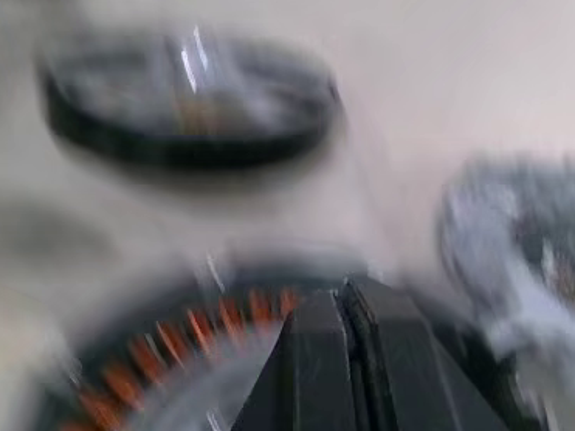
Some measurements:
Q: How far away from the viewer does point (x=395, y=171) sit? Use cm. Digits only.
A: 18.7
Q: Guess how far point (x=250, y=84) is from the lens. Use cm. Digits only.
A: 19.9
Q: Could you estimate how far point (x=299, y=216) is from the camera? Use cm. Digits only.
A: 17.7
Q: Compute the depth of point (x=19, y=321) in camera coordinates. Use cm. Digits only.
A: 15.3
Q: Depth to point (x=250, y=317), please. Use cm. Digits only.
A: 12.7
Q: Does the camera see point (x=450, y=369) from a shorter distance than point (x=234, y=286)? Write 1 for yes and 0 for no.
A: 1
